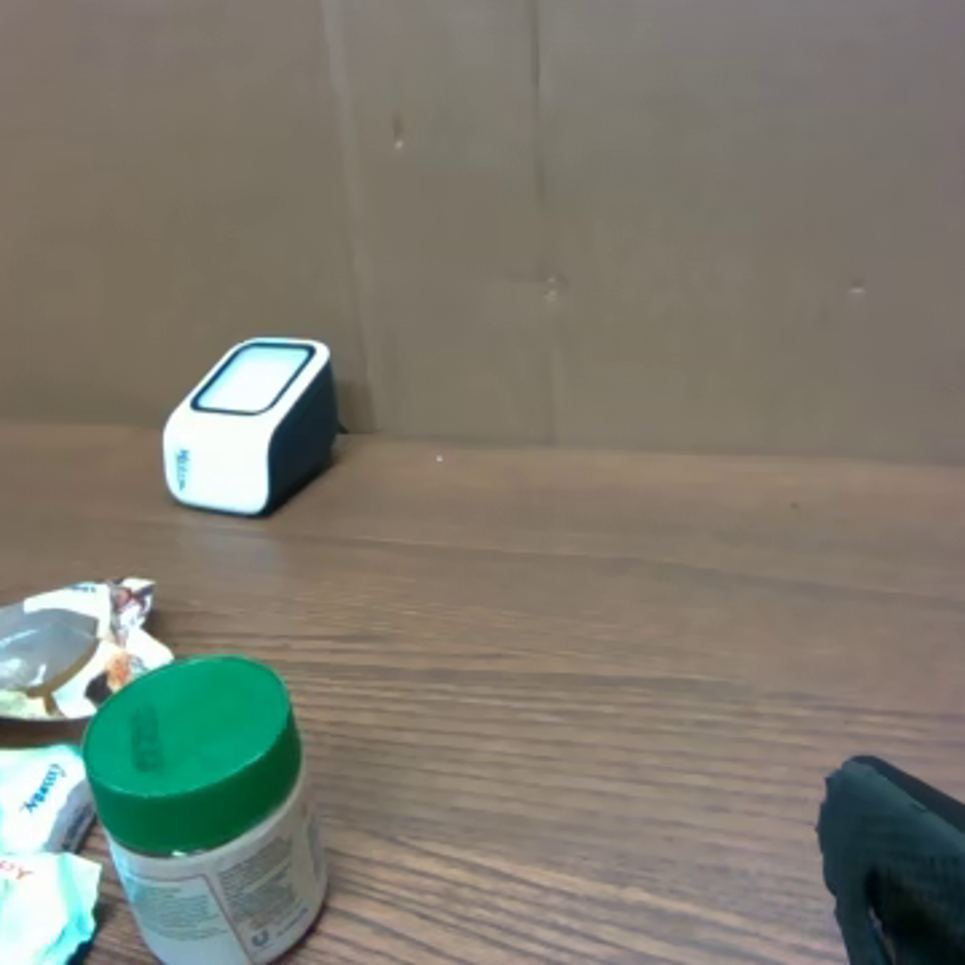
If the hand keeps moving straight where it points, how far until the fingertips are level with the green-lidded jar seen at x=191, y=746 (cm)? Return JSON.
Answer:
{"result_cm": 13.4}
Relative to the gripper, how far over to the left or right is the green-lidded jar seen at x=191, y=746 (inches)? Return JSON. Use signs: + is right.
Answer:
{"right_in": -2.6}
